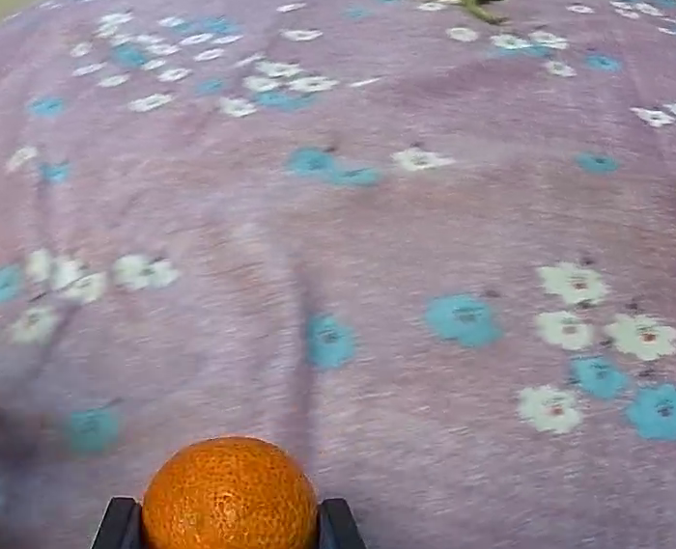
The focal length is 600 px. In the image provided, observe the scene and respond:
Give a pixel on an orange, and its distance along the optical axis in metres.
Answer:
(232, 534), 0.095 metres

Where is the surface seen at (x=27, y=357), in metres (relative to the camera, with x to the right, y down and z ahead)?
(-0.115, 0.029, 0.198)

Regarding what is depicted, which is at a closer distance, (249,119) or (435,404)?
(435,404)

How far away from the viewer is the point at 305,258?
0.740ft

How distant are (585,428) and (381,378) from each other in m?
0.07

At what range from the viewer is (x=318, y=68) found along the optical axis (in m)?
0.36

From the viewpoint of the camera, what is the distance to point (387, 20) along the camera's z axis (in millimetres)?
416

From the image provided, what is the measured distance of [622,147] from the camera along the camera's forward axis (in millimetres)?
281

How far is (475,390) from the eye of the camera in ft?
0.59

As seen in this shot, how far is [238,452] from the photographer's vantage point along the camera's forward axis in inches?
4.20

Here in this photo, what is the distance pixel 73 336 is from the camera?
0.669 feet

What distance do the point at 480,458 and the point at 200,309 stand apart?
11.0cm

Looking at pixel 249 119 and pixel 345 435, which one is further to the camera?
pixel 249 119

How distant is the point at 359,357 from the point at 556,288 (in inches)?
3.16

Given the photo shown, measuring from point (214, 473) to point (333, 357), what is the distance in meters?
0.09

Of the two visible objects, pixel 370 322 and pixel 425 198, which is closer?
pixel 370 322

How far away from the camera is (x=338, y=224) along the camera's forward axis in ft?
0.78

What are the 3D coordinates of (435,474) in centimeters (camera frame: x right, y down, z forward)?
(2.9, 5.5, 16.0)
